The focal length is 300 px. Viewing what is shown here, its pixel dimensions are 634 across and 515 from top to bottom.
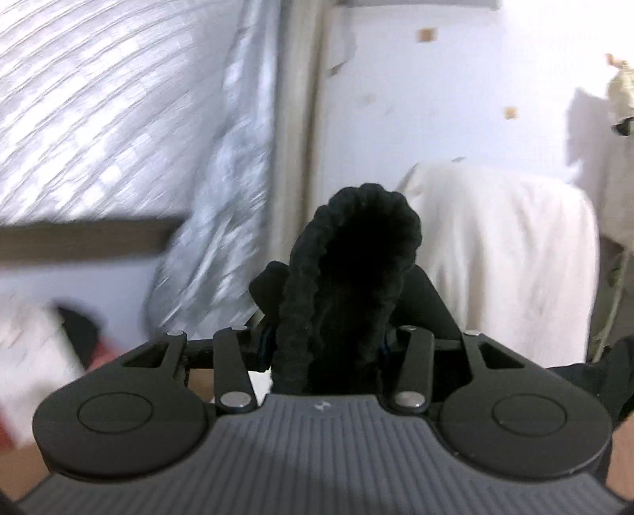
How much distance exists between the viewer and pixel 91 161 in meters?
0.425

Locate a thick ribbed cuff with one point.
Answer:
(349, 277)

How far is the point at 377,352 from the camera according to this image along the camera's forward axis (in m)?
0.104

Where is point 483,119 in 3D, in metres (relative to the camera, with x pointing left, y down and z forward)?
(-0.650, -0.577, 0.997)

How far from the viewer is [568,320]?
67.4 centimetres

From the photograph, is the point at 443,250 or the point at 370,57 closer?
the point at 443,250

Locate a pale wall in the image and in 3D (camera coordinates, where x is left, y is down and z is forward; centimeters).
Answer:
(448, 91), at (-51.7, -70.8, 102.5)

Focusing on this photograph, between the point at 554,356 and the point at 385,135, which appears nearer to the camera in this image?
the point at 554,356

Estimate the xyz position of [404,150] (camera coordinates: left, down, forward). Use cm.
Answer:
(-32.0, -44.2, 111.7)

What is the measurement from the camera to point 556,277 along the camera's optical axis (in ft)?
2.247

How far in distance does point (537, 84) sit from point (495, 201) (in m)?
0.755

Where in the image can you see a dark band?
(79,238)

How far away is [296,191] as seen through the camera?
3.388ft

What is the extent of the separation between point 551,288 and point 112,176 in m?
1.158

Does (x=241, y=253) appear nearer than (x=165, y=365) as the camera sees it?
No

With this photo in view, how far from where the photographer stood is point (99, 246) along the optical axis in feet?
1.947

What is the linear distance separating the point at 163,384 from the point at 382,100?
1.309 m

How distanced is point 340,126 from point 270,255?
0.641 m

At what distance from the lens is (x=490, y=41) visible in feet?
2.926

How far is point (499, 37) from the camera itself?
2.863 ft
